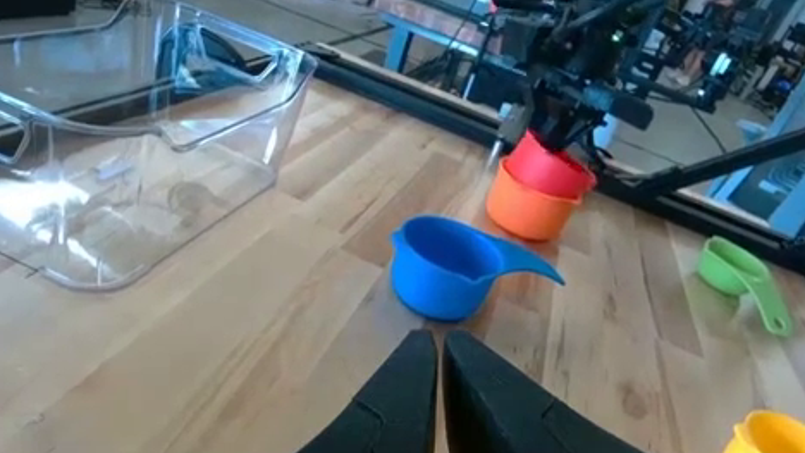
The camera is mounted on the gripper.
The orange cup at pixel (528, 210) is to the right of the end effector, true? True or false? True.
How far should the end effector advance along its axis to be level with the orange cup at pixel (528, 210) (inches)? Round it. 16 in ahead.
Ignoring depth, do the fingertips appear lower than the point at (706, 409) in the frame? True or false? False.
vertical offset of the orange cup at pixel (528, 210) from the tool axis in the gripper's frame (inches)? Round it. Go 3 in down.
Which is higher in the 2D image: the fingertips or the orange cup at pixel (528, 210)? The orange cup at pixel (528, 210) is higher in the 2D image.
